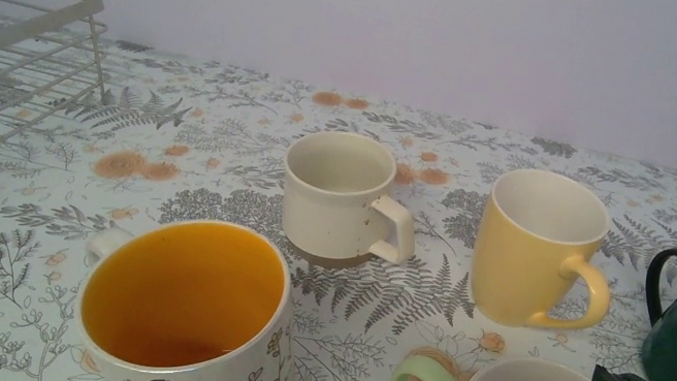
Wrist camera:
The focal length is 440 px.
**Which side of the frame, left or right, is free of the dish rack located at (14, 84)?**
right

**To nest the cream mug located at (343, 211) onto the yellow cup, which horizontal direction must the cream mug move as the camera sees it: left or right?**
right

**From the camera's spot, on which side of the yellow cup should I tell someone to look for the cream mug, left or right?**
left

